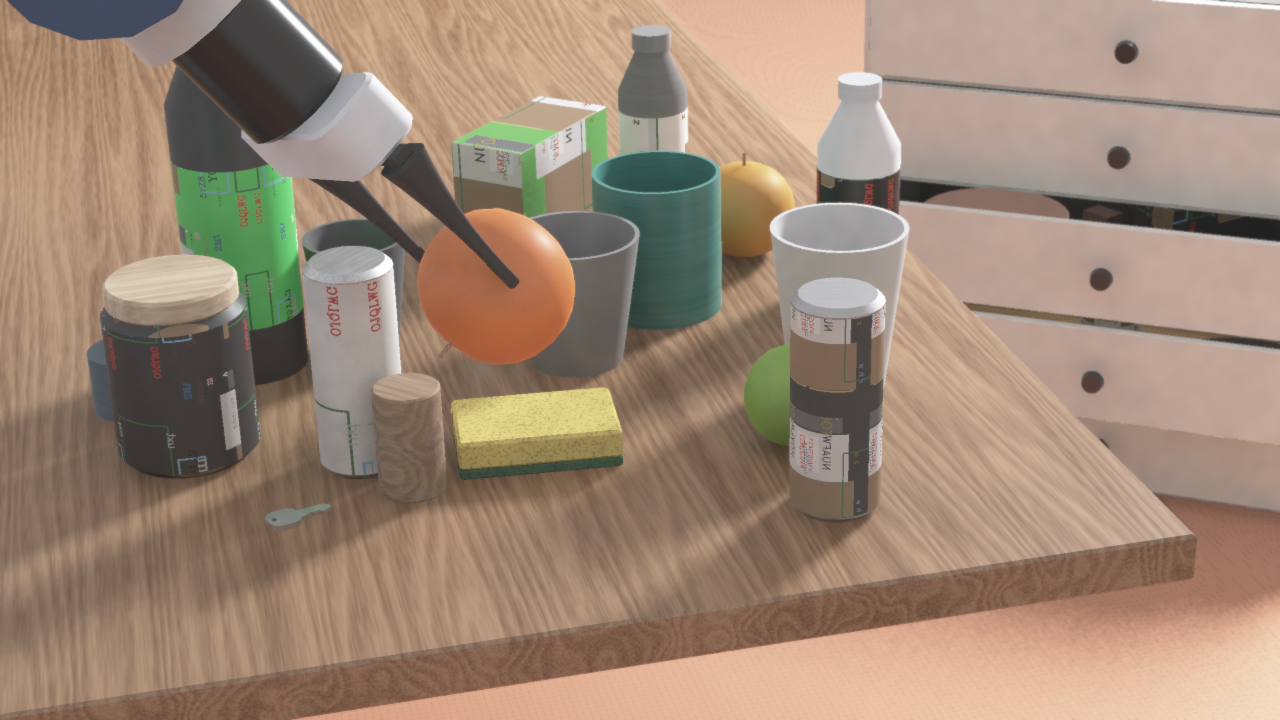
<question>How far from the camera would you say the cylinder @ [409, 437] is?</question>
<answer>roughly 126 cm</answer>
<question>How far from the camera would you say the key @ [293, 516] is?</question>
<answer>roughly 126 cm</answer>
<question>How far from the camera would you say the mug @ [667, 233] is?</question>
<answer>roughly 147 cm</answer>
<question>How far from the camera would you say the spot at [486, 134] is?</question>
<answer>roughly 165 cm</answer>
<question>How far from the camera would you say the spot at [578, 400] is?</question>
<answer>roughly 134 cm</answer>
